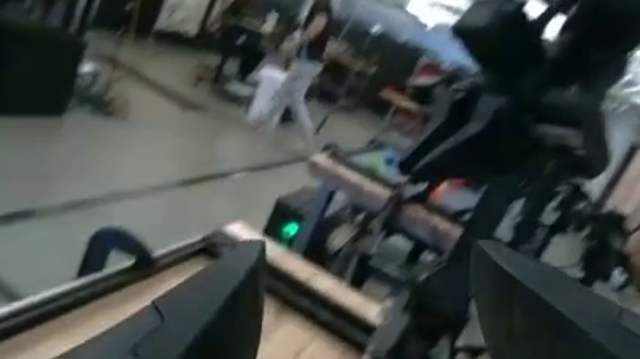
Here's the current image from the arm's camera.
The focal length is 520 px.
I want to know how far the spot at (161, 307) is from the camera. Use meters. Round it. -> It's about 0.07 meters away.
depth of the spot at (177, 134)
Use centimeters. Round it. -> Estimated at 442 centimeters.
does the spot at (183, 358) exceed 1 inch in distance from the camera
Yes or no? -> Yes
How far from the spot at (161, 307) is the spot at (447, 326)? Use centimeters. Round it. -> approx 71 centimeters
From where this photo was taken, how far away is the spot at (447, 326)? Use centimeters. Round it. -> 73 centimeters, roughly.
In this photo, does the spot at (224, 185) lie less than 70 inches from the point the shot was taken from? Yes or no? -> No
